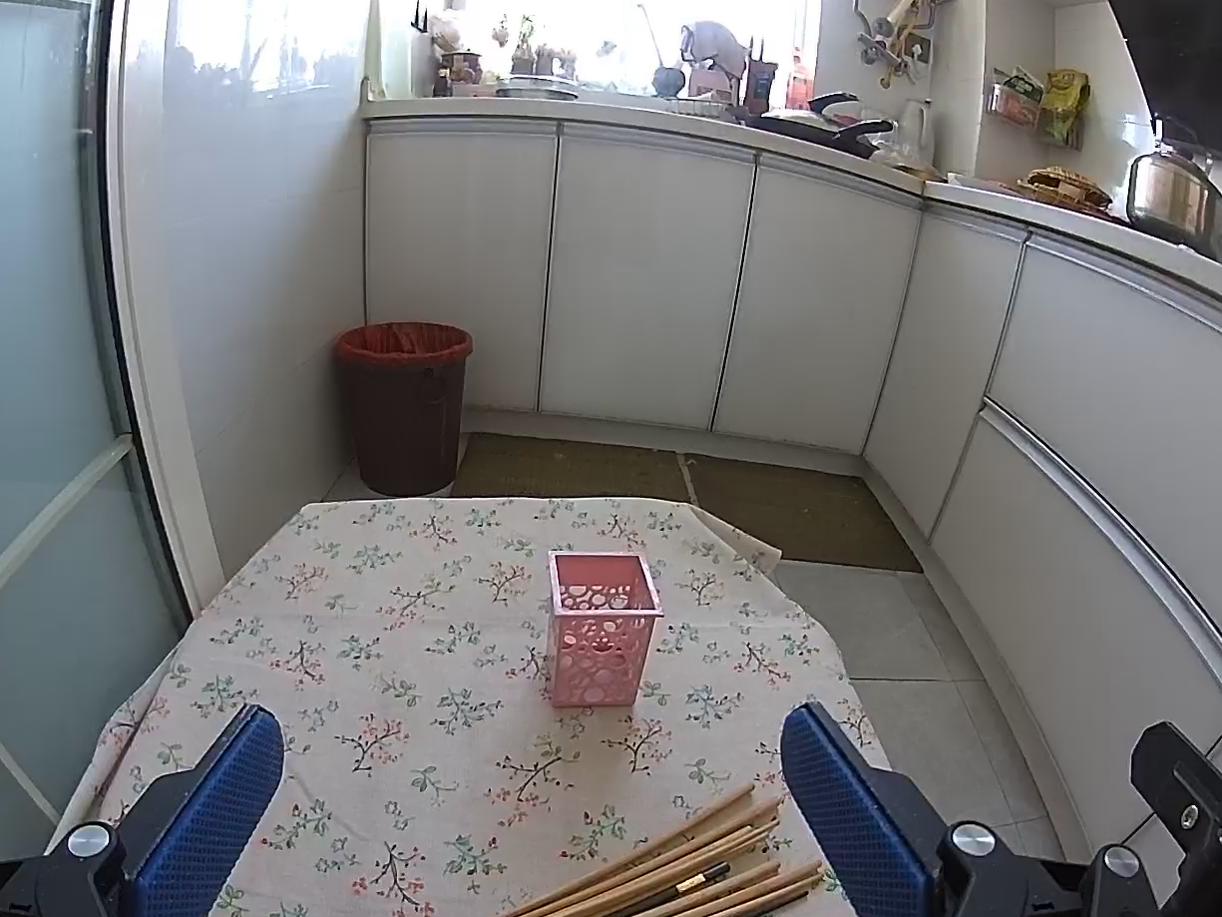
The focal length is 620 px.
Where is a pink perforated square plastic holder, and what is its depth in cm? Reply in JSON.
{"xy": [603, 625], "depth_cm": 42.9}
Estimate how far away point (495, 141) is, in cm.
103.8
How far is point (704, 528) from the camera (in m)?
0.68
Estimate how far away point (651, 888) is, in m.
0.34
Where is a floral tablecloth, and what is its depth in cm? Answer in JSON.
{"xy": [357, 687], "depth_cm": 47.6}
